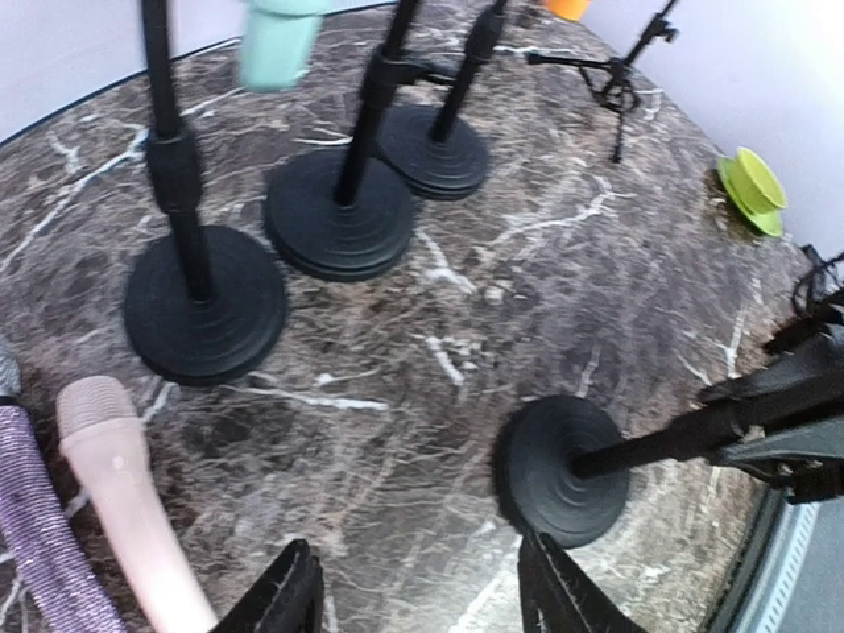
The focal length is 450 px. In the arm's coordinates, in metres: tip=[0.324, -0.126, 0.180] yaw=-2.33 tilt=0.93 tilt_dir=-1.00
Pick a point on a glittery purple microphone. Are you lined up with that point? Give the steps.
Glittery purple microphone: pixel (54, 570)
Going straight down, the gripper lands at: (334, 542)
Offset right in the picture: about -0.151 m
Offset up in the picture: about -0.036 m
Picture right, in the arm's axes = (cos(yaw), sin(yaw)) = (cos(-2.33), sin(-2.33)) = (-0.688, -0.725)
Picture up, in the arm's axes = (-sin(yaw), cos(yaw)) = (0.725, -0.688)
Move = offset right * picture right + offset up * picture up = -0.151 * (-0.688, -0.725) + (-0.036) * (0.725, -0.688) = (0.078, 0.134) m
Goal = tip + move = (0.324, -0.126) + (0.078, 0.134) = (0.402, 0.008) m
Distance to move = sqrt(0.078^2 + 0.134^2) = 0.155 m
Lined up (within 0.02 m)? 0.155 >= 0.02, so no
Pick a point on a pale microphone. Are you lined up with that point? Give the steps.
Pale microphone: pixel (100, 427)
Going straight down, the gripper lands at: (334, 542)
Offset right in the picture: about -0.128 m
Offset up in the picture: about 0.043 m
Picture right, in the arm's axes = (cos(yaw), sin(yaw)) = (cos(-2.33), sin(-2.33)) = (-0.688, -0.725)
Picture up, in the arm's axes = (-sin(yaw), cos(yaw)) = (0.725, -0.688)
Move = offset right * picture right + offset up * picture up = -0.128 * (-0.688, -0.725) + 0.043 * (0.725, -0.688) = (0.119, 0.063) m
Goal = tip + move = (0.324, -0.126) + (0.119, 0.063) = (0.443, -0.063) m
Distance to move = sqrt(0.119^2 + 0.063^2) = 0.135 m
Lined up (within 0.02 m)? 0.135 >= 0.02, so no
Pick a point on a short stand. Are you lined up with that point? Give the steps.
Short stand: pixel (441, 157)
Going straight down, the gripper lands at: (334, 542)
Offset right in the picture: about 0.067 m
Offset up in the picture: about 0.290 m
Picture right, in the arm's axes = (cos(yaw), sin(yaw)) = (cos(-2.33), sin(-2.33)) = (-0.688, -0.725)
Picture up, in the arm's axes = (-sin(yaw), cos(yaw)) = (0.725, -0.688)
Move = offset right * picture right + offset up * picture up = 0.067 * (-0.688, -0.725) + 0.290 * (0.725, -0.688) = (0.164, -0.248) m
Goal = tip + move = (0.324, -0.126) + (0.164, -0.248) = (0.488, -0.374) m
Distance to move = sqrt(0.164^2 + (-0.248)^2) = 0.297 m
Lined up (within 0.02 m)? 0.297 >= 0.02, so no
